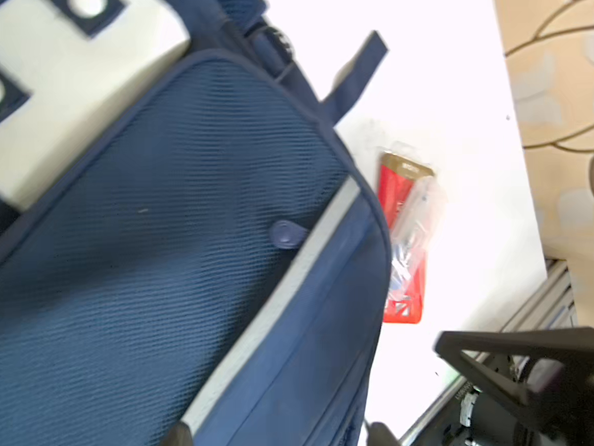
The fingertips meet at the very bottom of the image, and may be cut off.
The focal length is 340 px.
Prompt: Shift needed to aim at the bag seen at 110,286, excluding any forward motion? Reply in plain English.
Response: Shift it 2.9 inches left and 0.3 inches up.

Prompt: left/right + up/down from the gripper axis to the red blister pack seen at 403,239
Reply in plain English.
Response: Move 5.1 inches right and 2.6 inches down.

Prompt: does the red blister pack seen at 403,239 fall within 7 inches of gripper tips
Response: No.

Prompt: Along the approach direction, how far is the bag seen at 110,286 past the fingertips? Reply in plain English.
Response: Estimated 2.5 inches.

